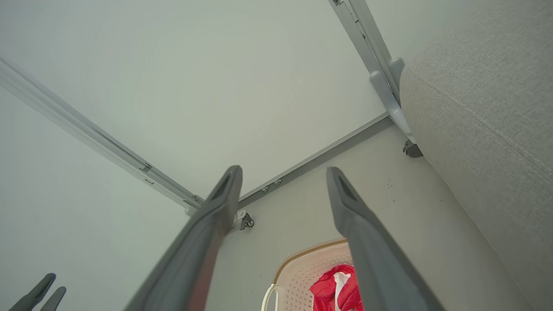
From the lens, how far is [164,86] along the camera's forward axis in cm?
74.6

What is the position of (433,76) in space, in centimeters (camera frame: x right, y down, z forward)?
(25.9, -12.8, 33.8)

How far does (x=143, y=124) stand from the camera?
33.19 inches

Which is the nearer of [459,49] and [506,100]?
[506,100]

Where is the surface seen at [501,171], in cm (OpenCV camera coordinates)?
(24.0, 1.8, 21.5)

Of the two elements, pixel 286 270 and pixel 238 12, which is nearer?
pixel 286 270

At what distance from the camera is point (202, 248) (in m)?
0.069

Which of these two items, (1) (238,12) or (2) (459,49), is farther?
(1) (238,12)

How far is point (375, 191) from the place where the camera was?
25.97 inches

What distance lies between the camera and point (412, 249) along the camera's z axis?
49.0 cm

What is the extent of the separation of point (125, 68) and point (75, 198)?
461 millimetres

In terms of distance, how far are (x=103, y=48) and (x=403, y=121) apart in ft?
3.276

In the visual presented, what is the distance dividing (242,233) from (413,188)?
734 mm

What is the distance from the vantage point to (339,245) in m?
0.465

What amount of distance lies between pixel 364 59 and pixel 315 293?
26.34 inches

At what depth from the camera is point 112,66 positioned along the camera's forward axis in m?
0.708

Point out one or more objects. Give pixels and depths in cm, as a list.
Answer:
- clothing (335, 289): 43.9 cm

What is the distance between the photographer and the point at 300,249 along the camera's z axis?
711 mm
